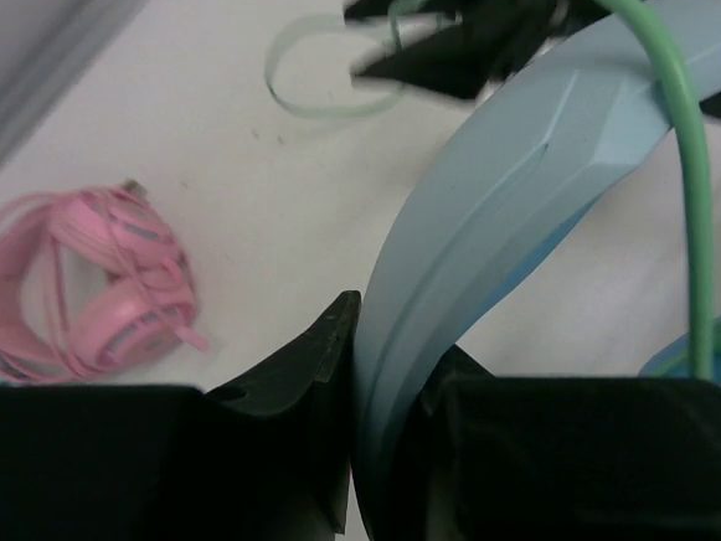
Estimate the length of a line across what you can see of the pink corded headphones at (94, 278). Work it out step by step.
True span ≈ 16.0 cm
Edge pixels: (86, 189), (104, 374)
Apparent span = √((104 − 86)² + (374 − 189)²) = 186 px
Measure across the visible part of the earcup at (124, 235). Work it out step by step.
True span ≈ 9.4 cm
Edge pixels: (63, 200), (164, 259)
Apparent span = √((164 − 63)² + (259 − 200)²) = 117 px
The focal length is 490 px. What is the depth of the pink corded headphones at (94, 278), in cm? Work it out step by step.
Depth = focal length × true span / apparent span = 490 × 16.0 / 186 = 42.2 cm
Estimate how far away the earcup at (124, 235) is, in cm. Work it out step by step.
Depth = focal length × true span / apparent span = 490 × 9.4 / 117 = 39.4 cm
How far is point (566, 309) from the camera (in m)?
0.49
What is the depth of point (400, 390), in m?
0.09
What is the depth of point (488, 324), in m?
0.49
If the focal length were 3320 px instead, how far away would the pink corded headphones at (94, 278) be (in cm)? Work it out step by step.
Depth = focal length × true span / apparent span = 3320 × 16.0 / 186 = 285.6 cm
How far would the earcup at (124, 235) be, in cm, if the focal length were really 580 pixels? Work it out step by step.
Depth = focal length × true span / apparent span = 580 × 9.4 / 117 = 46.6 cm
